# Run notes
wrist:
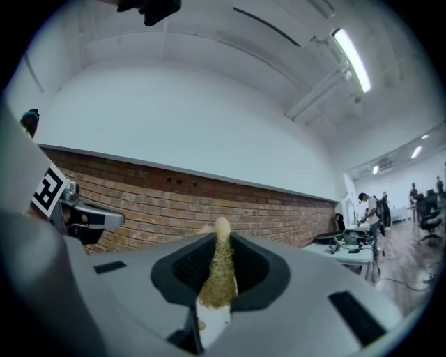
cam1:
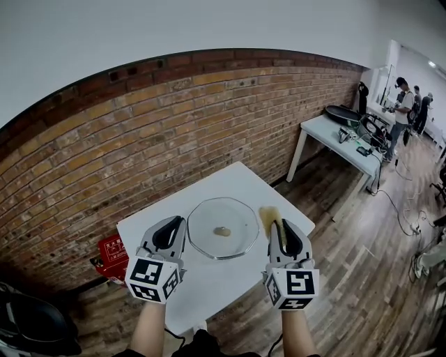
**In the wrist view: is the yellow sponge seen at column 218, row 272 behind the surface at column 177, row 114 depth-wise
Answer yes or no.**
no

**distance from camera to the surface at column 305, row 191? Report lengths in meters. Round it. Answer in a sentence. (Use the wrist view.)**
It's roughly 1.09 m from the lens.

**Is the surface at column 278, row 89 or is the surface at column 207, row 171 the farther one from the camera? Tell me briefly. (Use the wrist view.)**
The surface at column 278, row 89.

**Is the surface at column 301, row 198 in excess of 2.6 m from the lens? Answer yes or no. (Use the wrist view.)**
no

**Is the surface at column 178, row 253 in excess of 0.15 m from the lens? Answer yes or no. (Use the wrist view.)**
no

